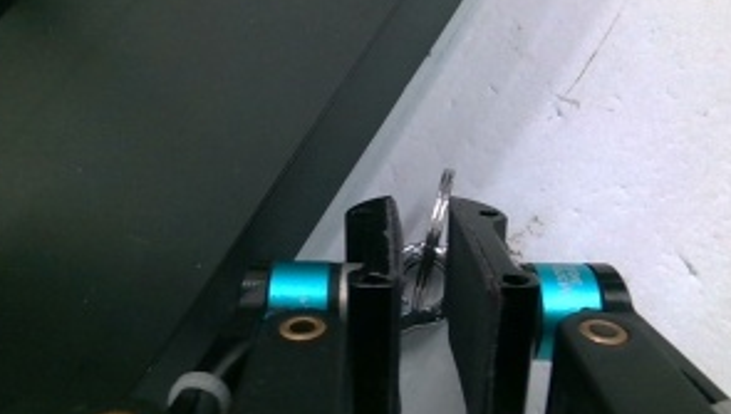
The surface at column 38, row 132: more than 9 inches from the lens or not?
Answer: no
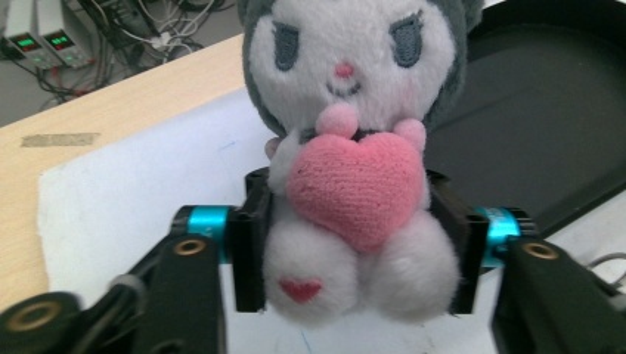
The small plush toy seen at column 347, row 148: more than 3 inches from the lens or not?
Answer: no
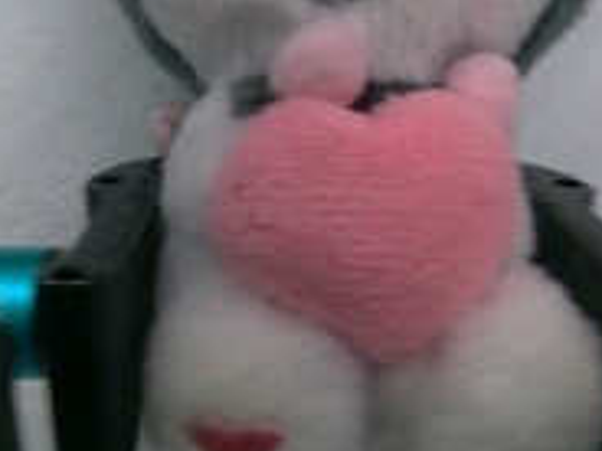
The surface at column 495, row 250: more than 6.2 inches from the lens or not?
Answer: no
